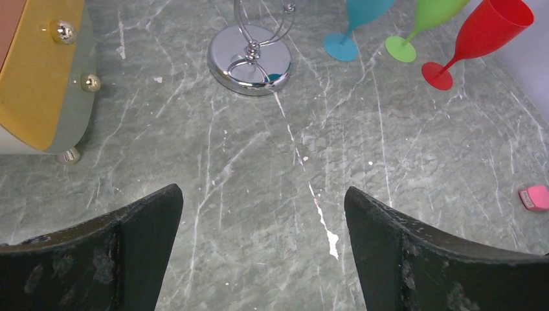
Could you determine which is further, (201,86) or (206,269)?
(201,86)

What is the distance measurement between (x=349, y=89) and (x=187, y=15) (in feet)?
1.069

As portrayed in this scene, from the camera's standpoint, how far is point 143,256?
0.104 m

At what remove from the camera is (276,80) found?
465mm

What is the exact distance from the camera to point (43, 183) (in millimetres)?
336

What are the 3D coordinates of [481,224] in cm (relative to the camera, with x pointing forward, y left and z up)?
(45.6, -34.3, -11.1)

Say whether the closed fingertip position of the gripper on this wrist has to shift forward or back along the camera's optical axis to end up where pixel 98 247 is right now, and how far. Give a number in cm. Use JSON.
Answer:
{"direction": "back", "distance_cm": 7.2}

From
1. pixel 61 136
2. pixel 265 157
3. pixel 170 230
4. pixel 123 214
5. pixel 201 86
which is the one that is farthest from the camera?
pixel 201 86

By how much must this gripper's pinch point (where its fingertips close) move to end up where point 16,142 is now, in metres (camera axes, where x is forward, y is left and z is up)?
(0.087, 0.214, 0.030)

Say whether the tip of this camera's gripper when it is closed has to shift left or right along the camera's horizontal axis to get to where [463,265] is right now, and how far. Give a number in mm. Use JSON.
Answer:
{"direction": "right", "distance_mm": 45}

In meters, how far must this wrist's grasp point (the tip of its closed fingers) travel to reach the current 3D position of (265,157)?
0.270

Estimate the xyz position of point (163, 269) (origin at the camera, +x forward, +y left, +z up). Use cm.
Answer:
(12.5, 5.0, -5.1)

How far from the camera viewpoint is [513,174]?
0.522 metres

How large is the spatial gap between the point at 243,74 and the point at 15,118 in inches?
11.79

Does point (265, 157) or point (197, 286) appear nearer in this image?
point (197, 286)

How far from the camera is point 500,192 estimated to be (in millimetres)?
495

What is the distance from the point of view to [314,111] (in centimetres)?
47.6

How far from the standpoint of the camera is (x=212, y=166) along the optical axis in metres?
0.394

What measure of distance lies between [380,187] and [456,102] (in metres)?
0.292

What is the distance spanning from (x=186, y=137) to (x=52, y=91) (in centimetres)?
16.6

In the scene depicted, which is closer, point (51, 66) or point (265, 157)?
point (51, 66)

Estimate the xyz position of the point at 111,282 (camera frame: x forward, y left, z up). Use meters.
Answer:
(0.084, 0.050, -0.038)

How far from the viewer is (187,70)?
45.3 cm

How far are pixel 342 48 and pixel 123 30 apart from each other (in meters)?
0.401

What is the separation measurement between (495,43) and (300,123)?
0.356 metres

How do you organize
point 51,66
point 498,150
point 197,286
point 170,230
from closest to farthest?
1. point 170,230
2. point 51,66
3. point 197,286
4. point 498,150

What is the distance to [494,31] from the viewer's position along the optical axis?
1.472ft
